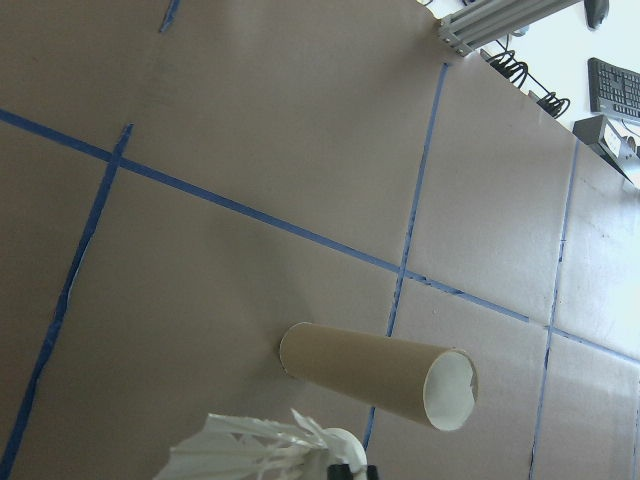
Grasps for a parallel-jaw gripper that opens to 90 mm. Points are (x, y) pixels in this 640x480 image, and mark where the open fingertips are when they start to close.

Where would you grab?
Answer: [[412, 433], [432, 332]]

